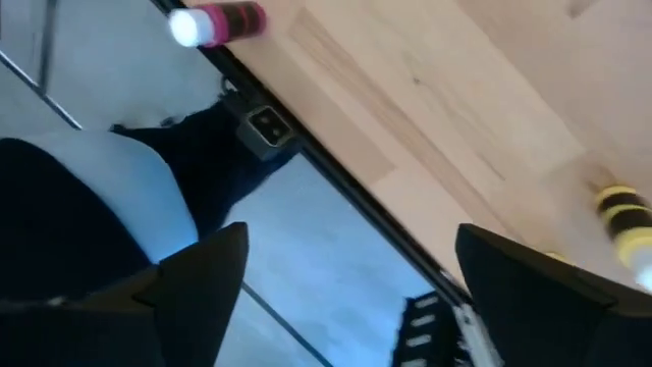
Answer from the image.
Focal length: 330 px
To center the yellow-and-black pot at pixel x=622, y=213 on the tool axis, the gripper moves 22.0 centimeters to the right and 5.7 centimeters down.
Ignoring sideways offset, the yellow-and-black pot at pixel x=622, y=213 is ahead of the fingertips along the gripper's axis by 13.4 centimeters.
